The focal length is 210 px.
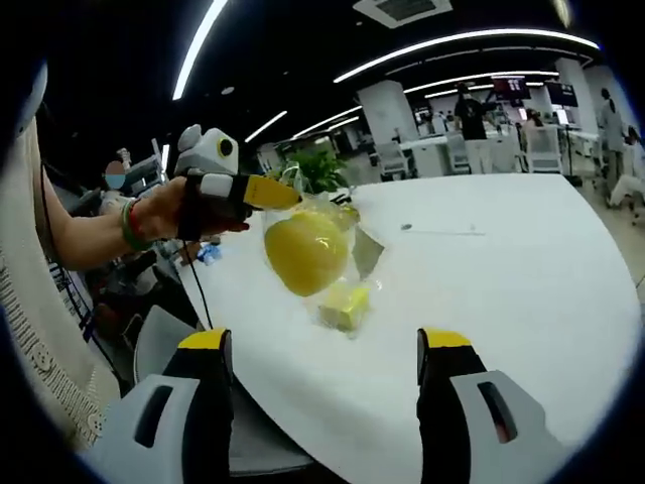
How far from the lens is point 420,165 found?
9.468 ft

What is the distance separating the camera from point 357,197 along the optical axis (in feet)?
3.805

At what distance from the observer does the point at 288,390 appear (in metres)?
0.271

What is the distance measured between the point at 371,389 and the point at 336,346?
0.361ft

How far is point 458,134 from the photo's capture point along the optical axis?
225.8 cm

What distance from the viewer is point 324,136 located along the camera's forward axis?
16.898 ft

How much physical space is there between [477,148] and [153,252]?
331.8cm

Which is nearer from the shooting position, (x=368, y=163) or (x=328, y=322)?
(x=328, y=322)

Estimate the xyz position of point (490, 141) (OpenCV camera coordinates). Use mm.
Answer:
(2110, -1233, 1874)

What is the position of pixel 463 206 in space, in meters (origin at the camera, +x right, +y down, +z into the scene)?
(0.476, -0.112, 0.612)

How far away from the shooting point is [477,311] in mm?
272

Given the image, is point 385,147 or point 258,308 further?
point 385,147

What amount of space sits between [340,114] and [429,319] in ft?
19.038

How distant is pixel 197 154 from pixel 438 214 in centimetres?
68.2

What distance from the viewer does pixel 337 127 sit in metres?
5.089

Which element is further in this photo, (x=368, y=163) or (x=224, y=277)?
(x=368, y=163)

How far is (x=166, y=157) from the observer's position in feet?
11.318
